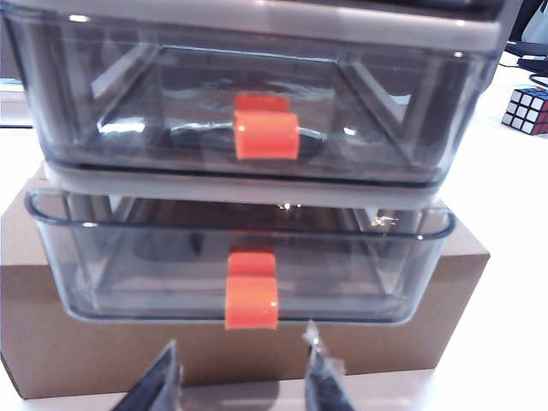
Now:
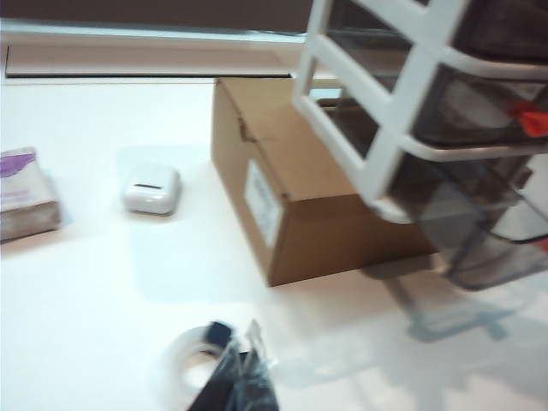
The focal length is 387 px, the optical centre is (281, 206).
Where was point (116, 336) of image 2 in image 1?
out of view
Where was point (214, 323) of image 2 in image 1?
out of view
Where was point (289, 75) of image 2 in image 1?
hidden
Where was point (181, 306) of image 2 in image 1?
out of view
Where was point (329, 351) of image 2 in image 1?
out of view
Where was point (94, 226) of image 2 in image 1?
out of view
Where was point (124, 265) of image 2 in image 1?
out of view
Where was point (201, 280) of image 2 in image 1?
out of view
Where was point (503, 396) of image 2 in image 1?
out of view
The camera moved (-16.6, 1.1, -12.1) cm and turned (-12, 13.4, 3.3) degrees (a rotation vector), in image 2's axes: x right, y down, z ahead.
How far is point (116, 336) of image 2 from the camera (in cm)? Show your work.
Same point in image 1: out of view, so can't triangulate
Estimated depth ≈ 25.3 cm
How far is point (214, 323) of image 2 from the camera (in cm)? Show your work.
Same point in image 1: out of view, so can't triangulate
Estimated depth ≈ 25.9 cm
